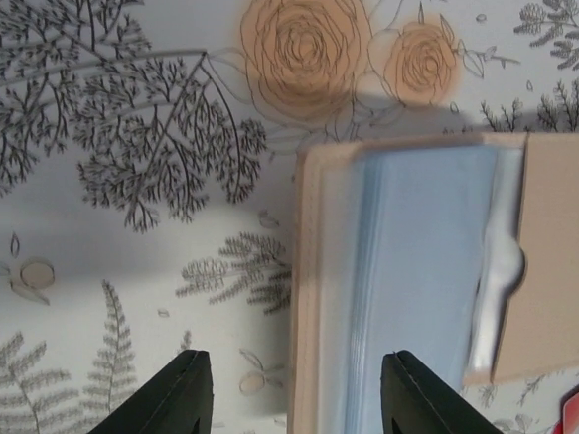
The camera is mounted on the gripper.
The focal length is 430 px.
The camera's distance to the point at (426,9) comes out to 132 mm.
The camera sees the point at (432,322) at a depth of 142 mm.
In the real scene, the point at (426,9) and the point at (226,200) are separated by 85 mm, point to point.
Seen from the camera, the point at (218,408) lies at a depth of 137 mm.
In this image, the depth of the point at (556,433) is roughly 236 mm.
